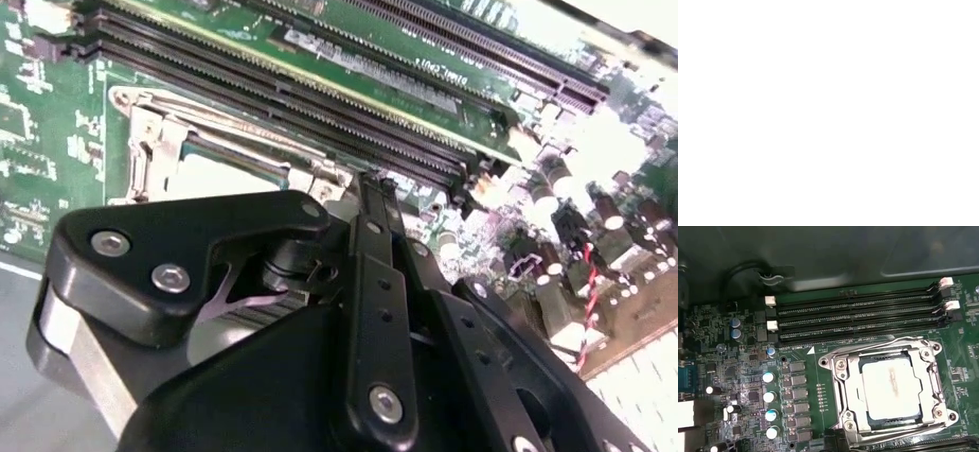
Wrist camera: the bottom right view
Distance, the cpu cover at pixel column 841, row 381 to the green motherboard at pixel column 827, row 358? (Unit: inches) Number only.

0.8

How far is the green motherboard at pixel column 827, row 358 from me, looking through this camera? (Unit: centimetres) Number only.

18.0

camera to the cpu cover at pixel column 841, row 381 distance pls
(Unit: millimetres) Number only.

172

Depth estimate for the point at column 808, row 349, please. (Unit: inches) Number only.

7.2

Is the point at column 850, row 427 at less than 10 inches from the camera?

yes

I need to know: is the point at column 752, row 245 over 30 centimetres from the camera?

no

